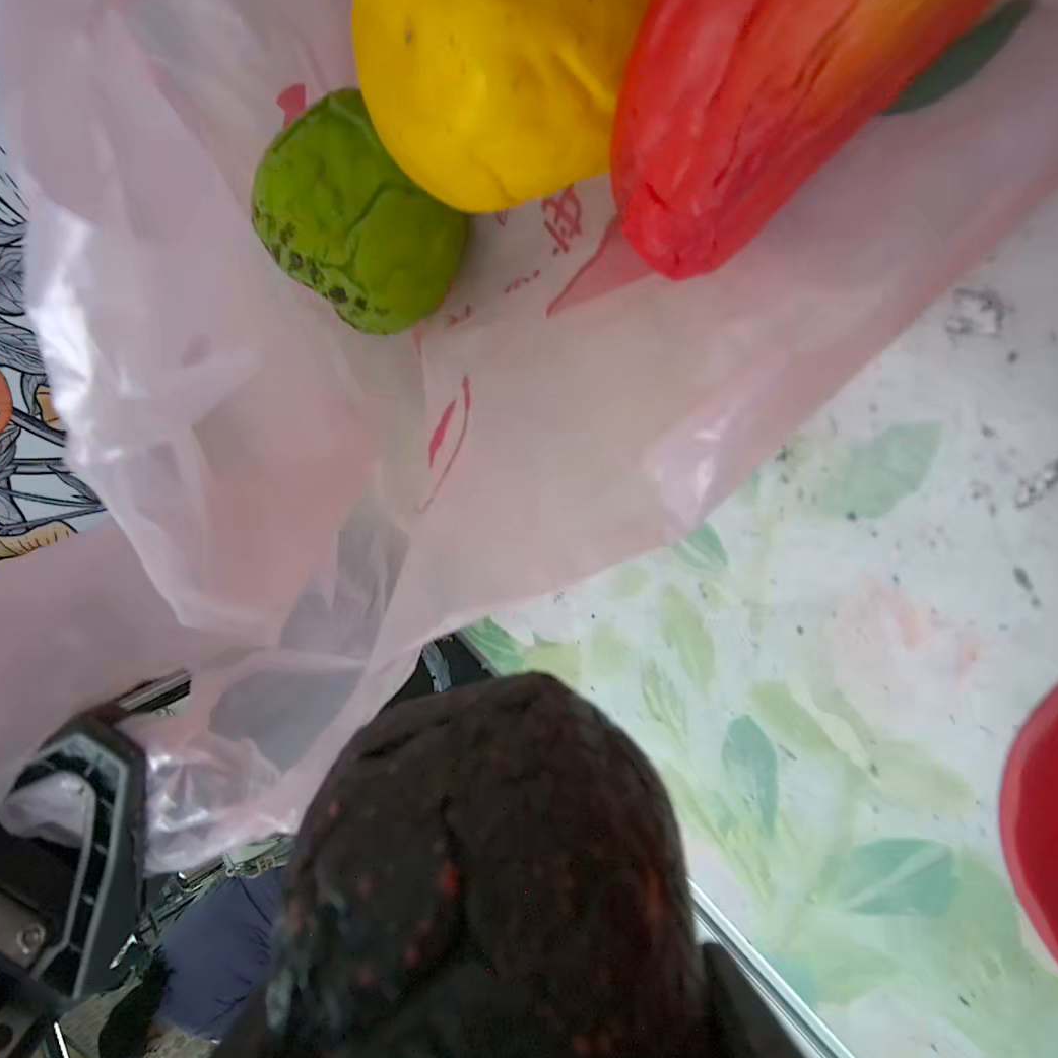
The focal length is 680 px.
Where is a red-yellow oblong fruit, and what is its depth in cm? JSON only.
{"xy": [762, 104], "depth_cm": 12.1}
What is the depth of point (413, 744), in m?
0.082
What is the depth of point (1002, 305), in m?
0.137
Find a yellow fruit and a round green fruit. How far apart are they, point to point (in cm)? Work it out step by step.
Yellow fruit: at (479, 63), depth: about 13.8 cm
Round green fruit: at (358, 214), depth: about 20.9 cm
Difference across the image: about 4.1 cm
Depth difference = 20.9 - 13.8 = 7.1 cm
Distance = sqrt(difference across the image^2 + depth difference^2) = sqrt(4.1^2 + 7.1^2) = 8.2 cm
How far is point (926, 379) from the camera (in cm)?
15.3
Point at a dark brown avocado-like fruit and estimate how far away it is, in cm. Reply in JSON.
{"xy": [479, 894], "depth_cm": 7.0}
